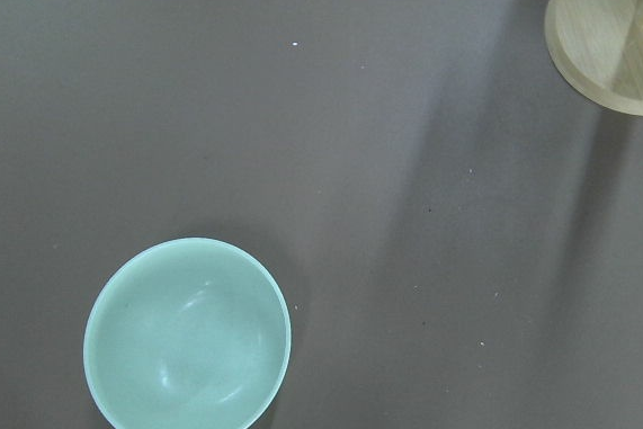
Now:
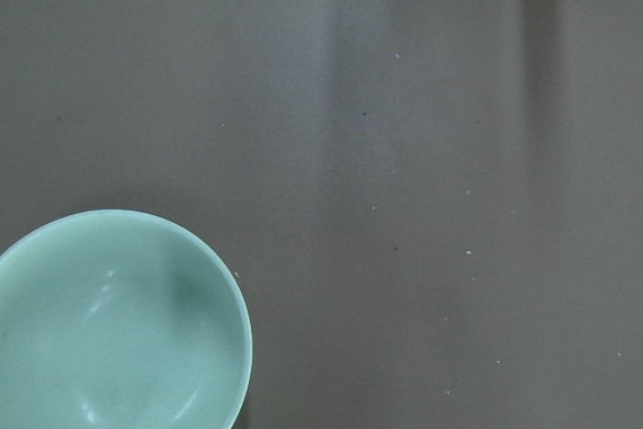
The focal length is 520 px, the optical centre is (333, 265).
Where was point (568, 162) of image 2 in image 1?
[589, 293]
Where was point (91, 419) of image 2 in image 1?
[164, 382]
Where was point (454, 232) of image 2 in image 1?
[474, 323]
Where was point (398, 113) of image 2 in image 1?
[457, 216]
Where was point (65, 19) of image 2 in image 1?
[229, 85]
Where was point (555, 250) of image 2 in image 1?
[556, 363]
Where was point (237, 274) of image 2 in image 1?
[296, 307]
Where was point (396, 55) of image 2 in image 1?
[470, 170]
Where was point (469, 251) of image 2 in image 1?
[482, 343]
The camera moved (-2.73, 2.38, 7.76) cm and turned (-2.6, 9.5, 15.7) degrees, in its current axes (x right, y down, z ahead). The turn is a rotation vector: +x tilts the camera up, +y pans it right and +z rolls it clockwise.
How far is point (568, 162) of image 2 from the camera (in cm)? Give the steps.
In image 1: (589, 293)
Lens distortion: small
Corrected for the turn = (589, 293) rotated by (2.6, -9.5, -15.7) degrees = (485, 214)
Shift in x = 485 − 568 = -83 px
Pixels from centre = 485 − 333 = 152 px
Depth = (focal length × move right − pixels from centre × move ahead) ÷ shift = (520 × (-2.73) − 152 × 7.76) ÷ (-83) = (-1419.6 − 1179.52) ÷ (-83) = -2599.12 ÷ (-83) = 31.3 cm
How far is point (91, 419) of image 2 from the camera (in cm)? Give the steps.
In image 1: (164, 382)
Lens distortion: small
Corrected for the turn = (164, 382) rotated by (2.6, -9.5, -15.7) degrees = (104, 420)
Shift in x = 104 − 91 = 13 px
Pixels from centre = 104 − 333 = -229 px
Depth = (focal length × move right − pixels from centre × move ahead) ÷ shift = (520 × (-2.73) − (-229) × 7.76) ÷ 13 = (-1419.6 − (-1777.04)) ÷ 13 = 357.44 ÷ 13 = 27.5 cm
